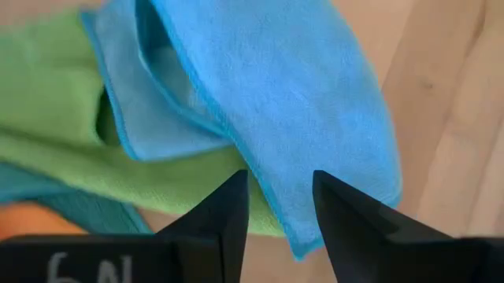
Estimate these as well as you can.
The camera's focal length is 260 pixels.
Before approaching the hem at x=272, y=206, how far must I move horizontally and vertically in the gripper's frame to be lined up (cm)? right by 0.3 centimeters / down by 3.5 centimeters
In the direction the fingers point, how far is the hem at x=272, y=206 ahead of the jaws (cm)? around 3.5 centimeters
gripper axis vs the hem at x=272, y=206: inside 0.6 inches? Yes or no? no
